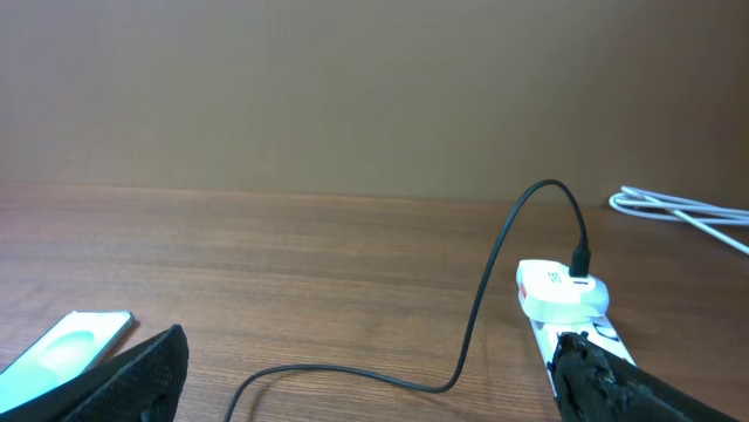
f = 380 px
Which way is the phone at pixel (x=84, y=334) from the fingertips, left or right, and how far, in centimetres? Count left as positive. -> 26.3
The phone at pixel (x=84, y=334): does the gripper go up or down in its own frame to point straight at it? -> down
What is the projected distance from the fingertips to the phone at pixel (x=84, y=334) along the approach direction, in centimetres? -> 19.2
